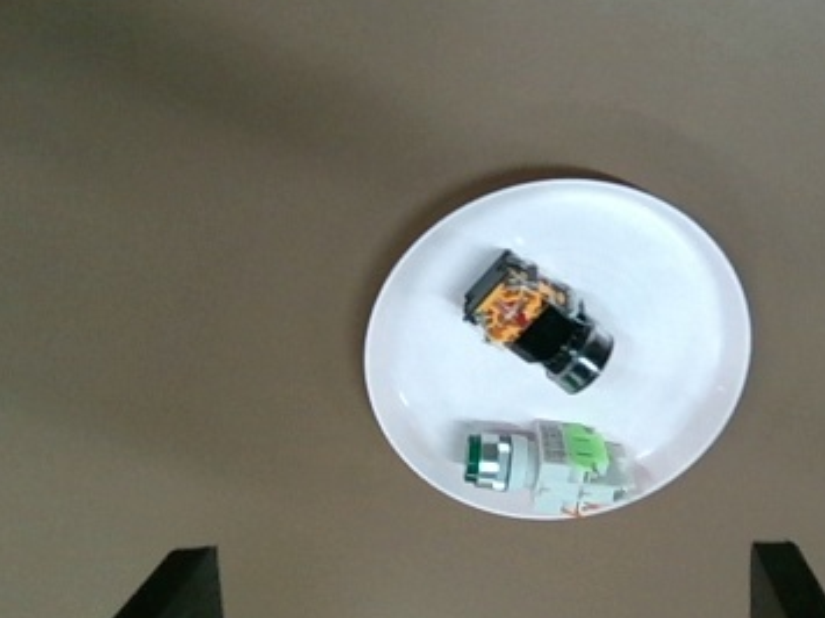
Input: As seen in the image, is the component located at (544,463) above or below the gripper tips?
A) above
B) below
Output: A)
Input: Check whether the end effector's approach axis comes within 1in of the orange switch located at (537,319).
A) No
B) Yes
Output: B)
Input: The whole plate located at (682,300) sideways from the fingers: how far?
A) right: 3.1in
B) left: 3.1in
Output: A)
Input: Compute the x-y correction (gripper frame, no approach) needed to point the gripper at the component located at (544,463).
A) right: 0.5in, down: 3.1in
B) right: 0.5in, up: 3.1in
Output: A)
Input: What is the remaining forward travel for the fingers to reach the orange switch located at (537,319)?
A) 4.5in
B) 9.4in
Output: B)
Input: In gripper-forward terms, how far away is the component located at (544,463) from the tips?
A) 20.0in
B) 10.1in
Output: B)
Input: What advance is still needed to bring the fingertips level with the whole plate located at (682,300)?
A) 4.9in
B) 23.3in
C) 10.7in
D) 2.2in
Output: C)
